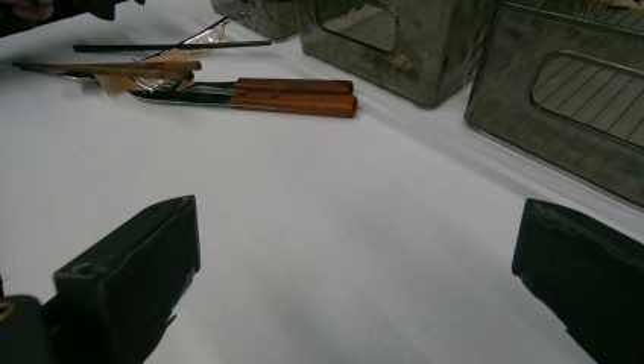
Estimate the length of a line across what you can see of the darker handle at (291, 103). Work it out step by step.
Actual span ~ 9.7 cm
Edge pixels: (231, 102), (356, 106)
Apparent span = sqrt((356 - 231)**2 + (106 - 102)**2) = 125 px
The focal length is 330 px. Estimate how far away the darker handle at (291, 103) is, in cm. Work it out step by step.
Depth = focal length * actual span / apparent span = 330 * 9.7 / 125 = 25.6 cm
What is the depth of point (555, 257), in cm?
7.0
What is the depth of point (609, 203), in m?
0.166
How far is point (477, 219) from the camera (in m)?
0.169
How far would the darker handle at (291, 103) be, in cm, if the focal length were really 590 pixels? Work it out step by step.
Depth = focal length * actual span / apparent span = 590 * 9.7 / 125 = 45.8 cm
